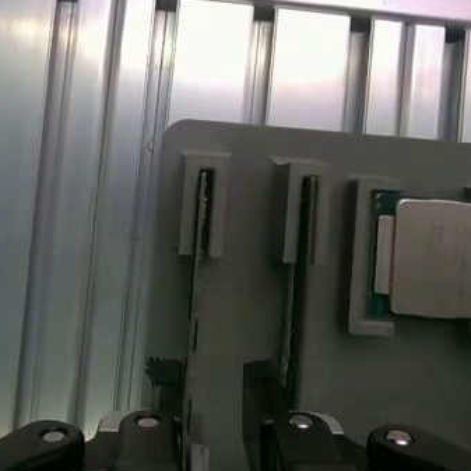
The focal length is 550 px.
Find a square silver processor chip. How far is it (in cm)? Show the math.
Pixel: (443, 249)
Edge pixels: (439, 318), (446, 201)
Size in pixels = √((446 − 439)² + (318 − 201)²) = 117 px
Actual size ≈ 4.3 cm
Depth = focal length × actual size / size in pixels = 550 × 4.3 / 117 = 20.2 cm
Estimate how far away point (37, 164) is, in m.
0.218
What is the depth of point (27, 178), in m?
0.218
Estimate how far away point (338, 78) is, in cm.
22.3
